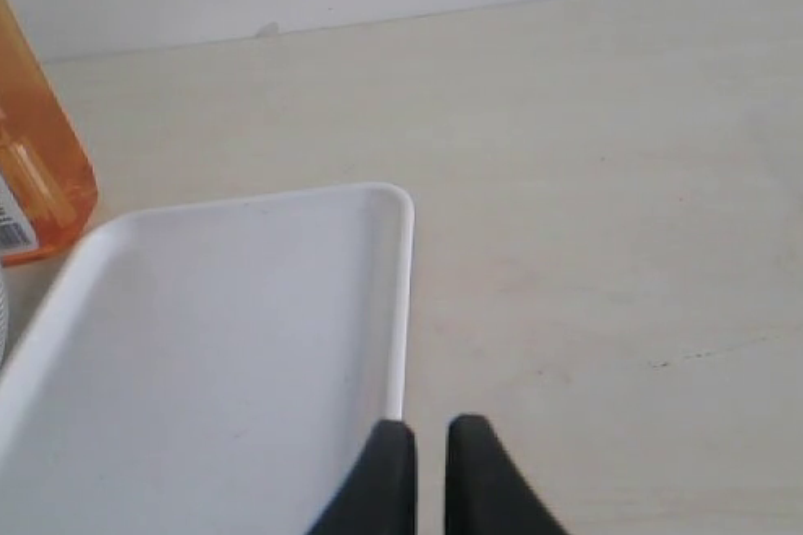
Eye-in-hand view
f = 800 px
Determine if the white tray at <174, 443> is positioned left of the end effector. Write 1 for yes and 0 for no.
1

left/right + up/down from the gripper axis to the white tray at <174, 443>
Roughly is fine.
Left: 4 inches, down: 5 inches.

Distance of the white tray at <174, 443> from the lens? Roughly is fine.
Around 14 inches.

